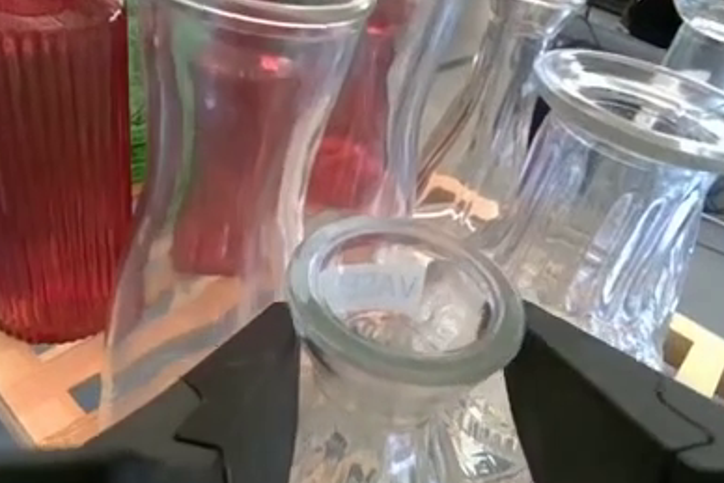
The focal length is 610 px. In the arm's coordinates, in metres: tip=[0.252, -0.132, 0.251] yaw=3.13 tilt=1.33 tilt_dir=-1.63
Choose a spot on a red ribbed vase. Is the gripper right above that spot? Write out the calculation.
Red ribbed vase: at (30, 161)
Going straight down, the gripper lands at: (393, 333)
Offset right in the picture: about -0.095 m
Offset up in the picture: about 0.071 m
Picture right, in the arm's axes = (cos(yaw), sin(yaw)) = (cos(3.13), sin(3.13)) = (-1.000, 0.012)
Picture up, in the arm's axes = (-sin(yaw), cos(yaw)) = (-0.012, -1.000)
Move = offset right * picture right + offset up * picture up = -0.095 * (-1.000, 0.012) + 0.071 * (-0.012, -1.000) = (0.094, -0.072) m
Target = tip + move = (0.252, -0.132) + (0.094, -0.072) = (0.346, -0.204) m
Distance to move = sqrt(0.094^2 + (-0.072)^2) = 0.118 m
Lined up (within 0.02 m)? 0.118 >= 0.02, so no
